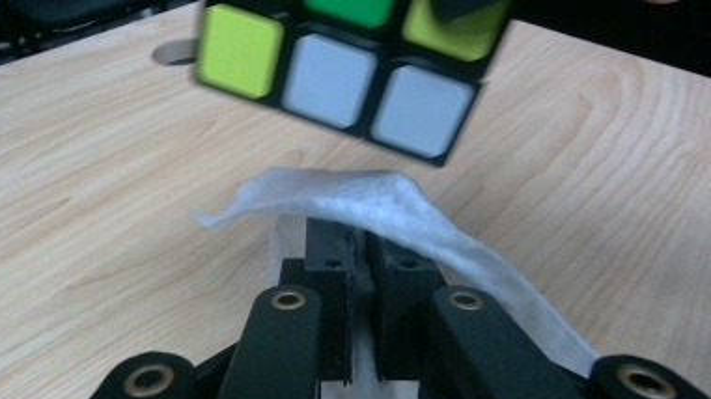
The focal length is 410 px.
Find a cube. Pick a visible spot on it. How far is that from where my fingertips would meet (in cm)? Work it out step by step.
Where the fingertips would meet: pixel (350, 250), depth ≈ 11.4 cm
Cube: pixel (344, 71), depth ≈ 7.6 cm
Ahead = object depth - fingertip depth = 7.6 - 11.4 = -3.8 cm
Right of the fingertips ≈ -0.4 cm
Down from the fingertips ≈ -3.6 cm
Total distance = √(ahead² + right² + down²) = √((-3.8)² + (-0.4)² + (-3.6)²) = 5.2 cm
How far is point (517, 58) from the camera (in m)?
0.320
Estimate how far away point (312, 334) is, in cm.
6.3
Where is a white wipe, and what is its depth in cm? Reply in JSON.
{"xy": [368, 211], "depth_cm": 9.9}
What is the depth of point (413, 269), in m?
0.079
